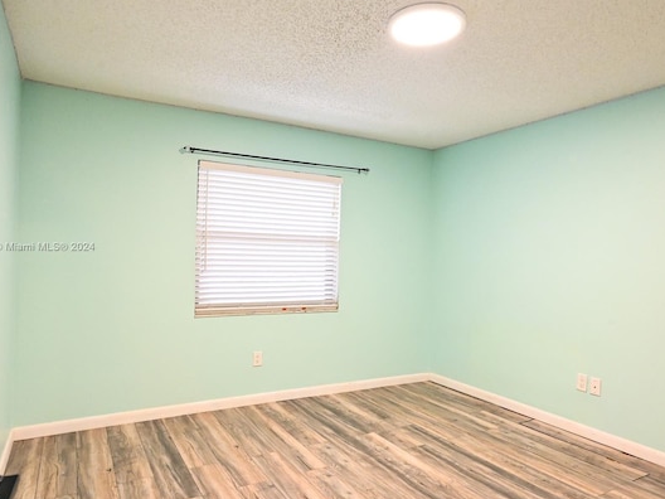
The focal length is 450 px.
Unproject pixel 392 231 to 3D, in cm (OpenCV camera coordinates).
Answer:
(59, -18, 438)

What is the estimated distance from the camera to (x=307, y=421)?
3.32 meters

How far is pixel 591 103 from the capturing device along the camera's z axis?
10.2ft

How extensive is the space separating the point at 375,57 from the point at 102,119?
6.50 feet

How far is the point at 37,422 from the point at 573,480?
3.32m

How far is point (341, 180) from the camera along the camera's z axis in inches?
161

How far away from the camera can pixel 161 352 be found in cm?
334

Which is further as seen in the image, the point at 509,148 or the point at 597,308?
the point at 509,148

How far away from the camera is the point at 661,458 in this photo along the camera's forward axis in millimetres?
2716

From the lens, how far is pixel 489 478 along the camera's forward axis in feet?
8.25

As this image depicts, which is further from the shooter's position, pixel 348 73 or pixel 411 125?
pixel 411 125

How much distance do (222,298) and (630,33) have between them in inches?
121

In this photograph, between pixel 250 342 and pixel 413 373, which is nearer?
pixel 250 342

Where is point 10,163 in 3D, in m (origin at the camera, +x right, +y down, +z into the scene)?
(-1.77, -0.48, 2.48)

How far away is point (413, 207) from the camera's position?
4.51 metres

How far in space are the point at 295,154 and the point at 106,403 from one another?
239cm

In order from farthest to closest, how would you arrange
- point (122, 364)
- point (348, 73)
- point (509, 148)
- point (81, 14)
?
1. point (509, 148)
2. point (122, 364)
3. point (348, 73)
4. point (81, 14)

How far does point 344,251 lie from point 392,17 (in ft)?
7.67

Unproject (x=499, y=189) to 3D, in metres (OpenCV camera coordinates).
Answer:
(1.46, -0.52, 3.90)

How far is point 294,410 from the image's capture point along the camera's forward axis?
3.57 m

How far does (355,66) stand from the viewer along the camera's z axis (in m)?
2.61

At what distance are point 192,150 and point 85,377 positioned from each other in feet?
5.84

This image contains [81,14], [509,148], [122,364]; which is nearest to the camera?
[81,14]
